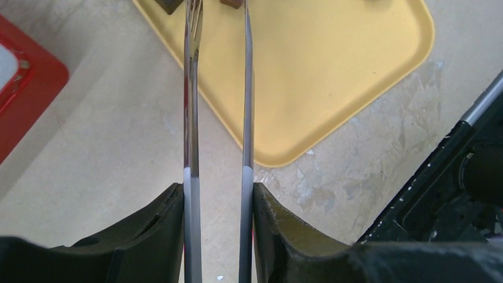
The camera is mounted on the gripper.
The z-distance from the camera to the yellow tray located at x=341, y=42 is 26.5 cm.
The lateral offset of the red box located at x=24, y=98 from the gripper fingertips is 14.4 cm to the left.
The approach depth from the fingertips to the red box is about 7.5 cm.
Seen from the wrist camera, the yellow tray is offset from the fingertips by 11.1 cm to the right.
